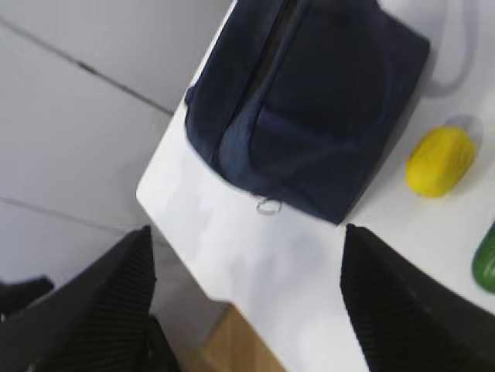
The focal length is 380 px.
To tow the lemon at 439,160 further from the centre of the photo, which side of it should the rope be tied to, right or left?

right

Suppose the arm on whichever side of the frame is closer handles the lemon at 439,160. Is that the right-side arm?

yes

